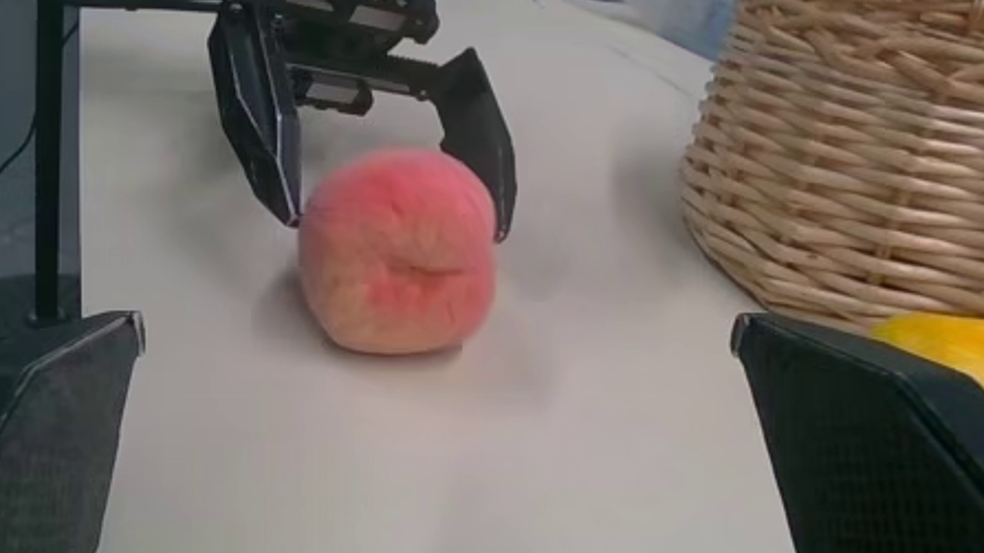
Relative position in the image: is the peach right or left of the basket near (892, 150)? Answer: left
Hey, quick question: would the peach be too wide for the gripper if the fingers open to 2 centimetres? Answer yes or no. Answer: yes
